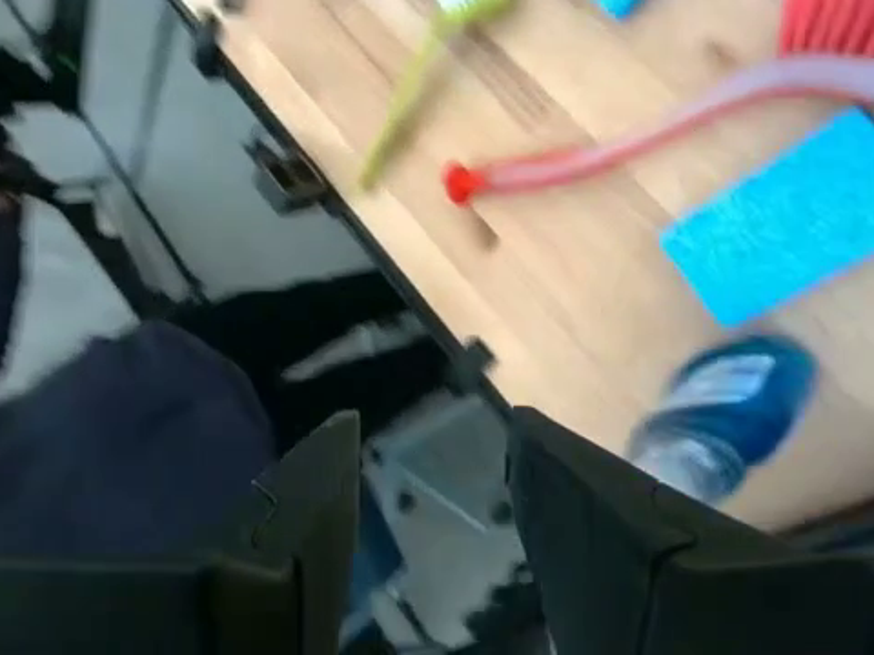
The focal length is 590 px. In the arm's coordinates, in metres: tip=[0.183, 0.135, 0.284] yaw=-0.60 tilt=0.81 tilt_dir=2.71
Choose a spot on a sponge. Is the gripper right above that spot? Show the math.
Sponge: at (843, 199)
Going straight down, the gripper lands at: (804, 189)
Offset right in the picture ~ 0.016 m
Offset up in the picture ~ -0.001 m
Picture right, in the arm's axes = (cos(yaw), sin(yaw)) = (cos(-0.60), sin(-0.60)) = (0.825, -0.565)
Picture up, in the arm's axes = (-sin(yaw), cos(yaw)) = (0.565, 0.825)
Move = offset right * picture right + offset up * picture up = 0.016 * (0.825, -0.565) + (-0.001) * (0.565, 0.825) = (0.013, -0.010) m
New position = tip + move = (0.183, 0.135) + (0.013, -0.010) = (0.196, 0.125) m
Length of the move = sqrt(0.013**2 + (-0.010)**2) = 0.016 m
Lined up (within 0.02 m)? 0.016 < 0.02, so yes
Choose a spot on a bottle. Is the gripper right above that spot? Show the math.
Bottle: at (718, 428)
Going straight down, the gripper lands at: (804, 189)
Offset right in the picture ~ 0.015 m, ignoring height (the point only appears left of the landing spot because of the viewpoint)
Offset up in the picture ~ -0.083 m
Picture right, in the arm's axes = (cos(yaw), sin(yaw)) = (cos(-0.60), sin(-0.60)) = (0.825, -0.565)
Picture up, in the arm's axes = (-sin(yaw), cos(yaw)) = (0.565, 0.825)
Move = offset right * picture right + offset up * picture up = 0.015 * (0.825, -0.565) + (-0.083) * (0.565, 0.825) = (-0.035, -0.077) m
New position = tip + move = (0.183, 0.135) + (-0.035, -0.077) = (0.148, 0.058) m
Length of the move = sqrt((-0.035)**2 + (-0.077)**2) = 0.085 m
Lined up (within 0.02 m)? 0.085 >= 0.02, so no
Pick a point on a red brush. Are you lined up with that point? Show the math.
Red brush: at (863, 46)
Going straight down, the gripper lands at: (804, 189)
Offset right in the picture ~ 0.004 m
Offset up in the picture ~ 0.061 m
Picture right, in the arm's axes = (cos(yaw), sin(yaw)) = (cos(-0.60), sin(-0.60)) = (0.825, -0.565)
Picture up, in the arm's axes = (-sin(yaw), cos(yaw)) = (0.565, 0.825)
Move = offset right * picture right + offset up * picture up = 0.004 * (0.825, -0.565) + 0.061 * (0.565, 0.825) = (0.038, 0.048) m
New position = tip + move = (0.183, 0.135) + (0.038, 0.048) = (0.221, 0.183) m
Length of the move = sqrt(0.038**2 + 0.048**2) = 0.061 m
Lined up (within 0.02 m)? 0.061 >= 0.02, so no
